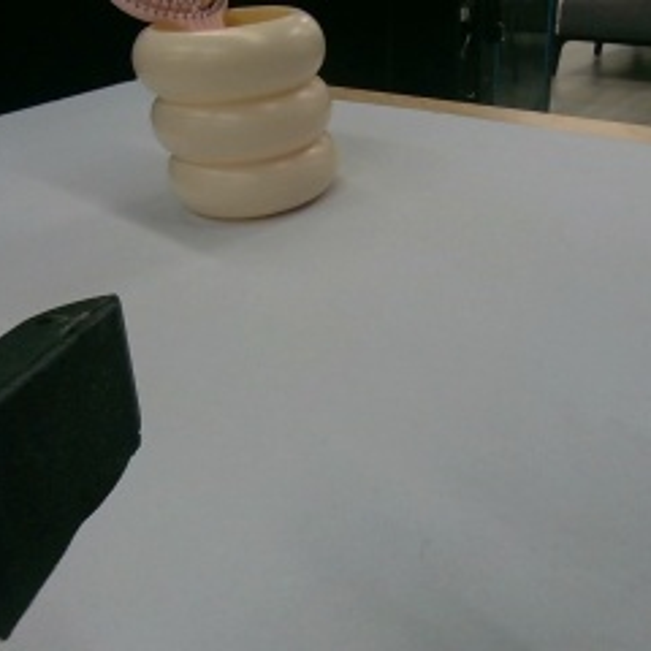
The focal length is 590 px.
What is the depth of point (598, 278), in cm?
26.1
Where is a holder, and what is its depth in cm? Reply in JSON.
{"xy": [245, 112], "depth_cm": 30.6}
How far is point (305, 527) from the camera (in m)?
0.17
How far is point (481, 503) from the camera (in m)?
0.17
